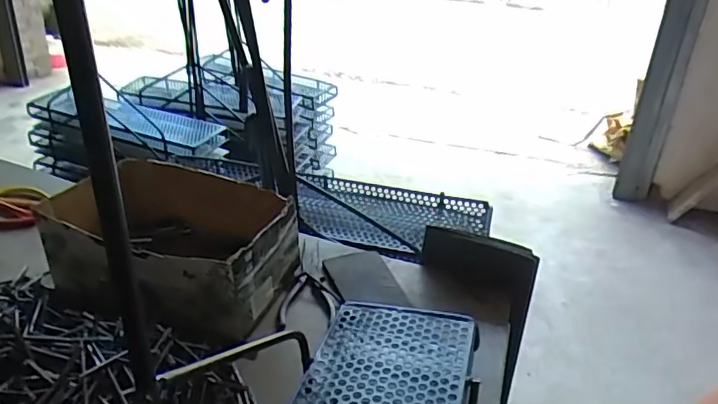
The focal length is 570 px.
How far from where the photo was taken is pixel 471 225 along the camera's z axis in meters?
1.013

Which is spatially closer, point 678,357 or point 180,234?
point 180,234

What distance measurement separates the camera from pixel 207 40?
278.1 cm

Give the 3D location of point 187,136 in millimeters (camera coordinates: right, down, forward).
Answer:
(-533, -203, 1774)

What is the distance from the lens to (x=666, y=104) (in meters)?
1.884

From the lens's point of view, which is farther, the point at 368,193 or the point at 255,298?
the point at 368,193

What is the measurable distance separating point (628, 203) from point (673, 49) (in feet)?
2.497

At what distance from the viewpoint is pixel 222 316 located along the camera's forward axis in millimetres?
664

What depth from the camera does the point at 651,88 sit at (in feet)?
5.979

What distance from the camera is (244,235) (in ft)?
2.633

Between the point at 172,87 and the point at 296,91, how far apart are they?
484 mm

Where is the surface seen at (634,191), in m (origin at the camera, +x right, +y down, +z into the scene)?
(1.110, -0.043, 2.299)

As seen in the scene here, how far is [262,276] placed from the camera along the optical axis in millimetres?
677

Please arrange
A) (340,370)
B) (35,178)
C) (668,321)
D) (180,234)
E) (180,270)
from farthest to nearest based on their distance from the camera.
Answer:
1. (668,321)
2. (35,178)
3. (180,234)
4. (180,270)
5. (340,370)

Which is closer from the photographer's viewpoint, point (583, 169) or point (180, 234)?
point (180, 234)

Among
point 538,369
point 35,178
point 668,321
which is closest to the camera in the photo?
point 35,178

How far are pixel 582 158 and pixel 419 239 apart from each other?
79.39 inches

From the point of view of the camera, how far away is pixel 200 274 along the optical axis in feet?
2.055

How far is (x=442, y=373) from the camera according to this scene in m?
0.517

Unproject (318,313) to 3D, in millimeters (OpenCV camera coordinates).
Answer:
(-51, 142, 723)

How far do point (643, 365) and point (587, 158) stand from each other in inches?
55.86

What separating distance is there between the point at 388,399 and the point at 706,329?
4.973 ft

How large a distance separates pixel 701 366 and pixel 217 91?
1645 mm
